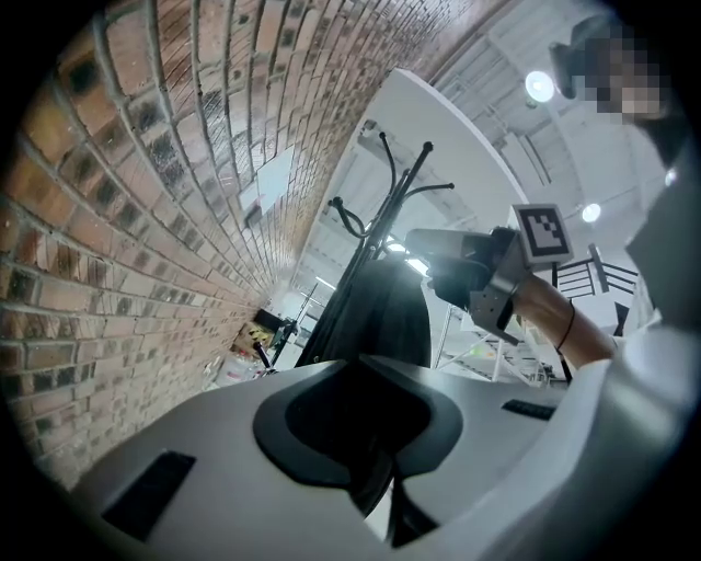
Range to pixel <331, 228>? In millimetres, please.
approximately 2701mm
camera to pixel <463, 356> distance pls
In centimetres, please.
approximately 120.1cm
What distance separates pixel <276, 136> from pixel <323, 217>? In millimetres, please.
approximately 2330mm
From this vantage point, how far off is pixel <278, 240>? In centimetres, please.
approximately 121.7cm
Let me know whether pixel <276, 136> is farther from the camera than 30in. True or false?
false
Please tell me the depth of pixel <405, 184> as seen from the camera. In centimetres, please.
approximately 31.3cm
